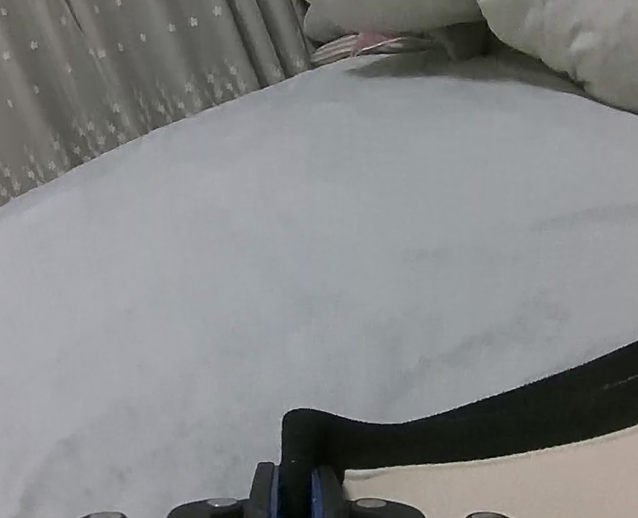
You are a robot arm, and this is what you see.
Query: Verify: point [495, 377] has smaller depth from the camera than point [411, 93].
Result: yes
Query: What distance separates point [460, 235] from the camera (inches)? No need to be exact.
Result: 11 inches
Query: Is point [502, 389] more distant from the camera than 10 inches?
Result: no
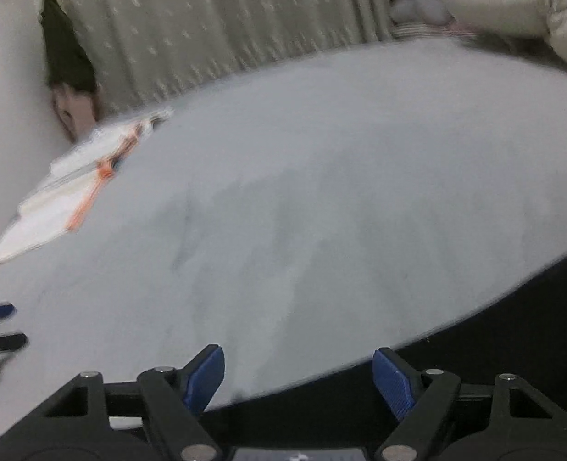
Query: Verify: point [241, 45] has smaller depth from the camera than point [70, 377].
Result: no
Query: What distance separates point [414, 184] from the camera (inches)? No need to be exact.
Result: 11 inches
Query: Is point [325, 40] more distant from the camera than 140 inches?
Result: no
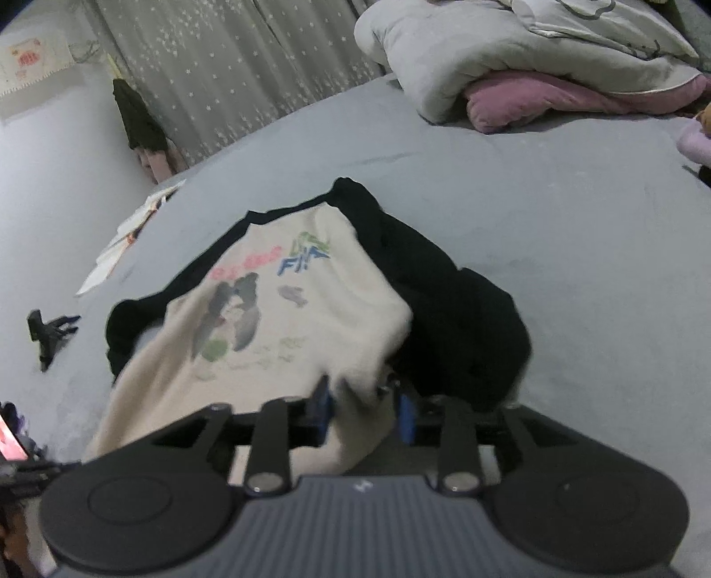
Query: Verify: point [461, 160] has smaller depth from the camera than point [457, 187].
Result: no
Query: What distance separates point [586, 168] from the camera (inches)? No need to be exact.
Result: 13 inches
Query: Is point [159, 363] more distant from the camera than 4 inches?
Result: yes
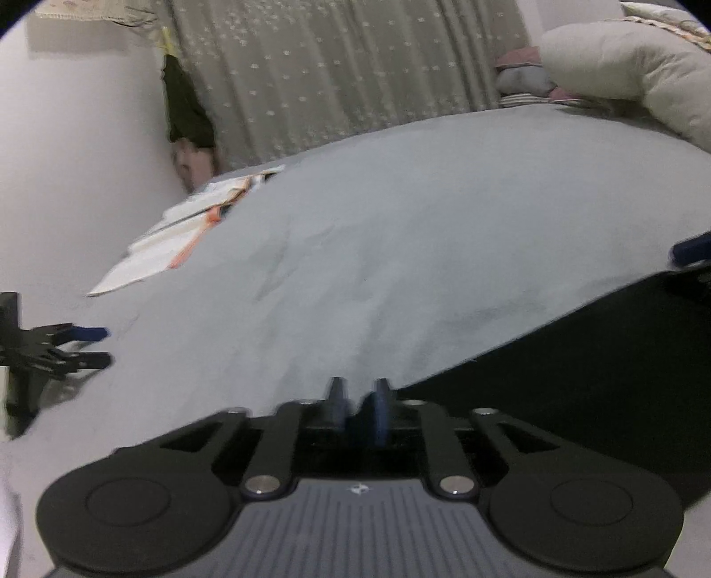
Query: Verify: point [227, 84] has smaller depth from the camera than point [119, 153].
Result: no
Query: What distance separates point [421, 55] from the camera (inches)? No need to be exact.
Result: 64 inches
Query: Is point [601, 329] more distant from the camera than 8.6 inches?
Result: no
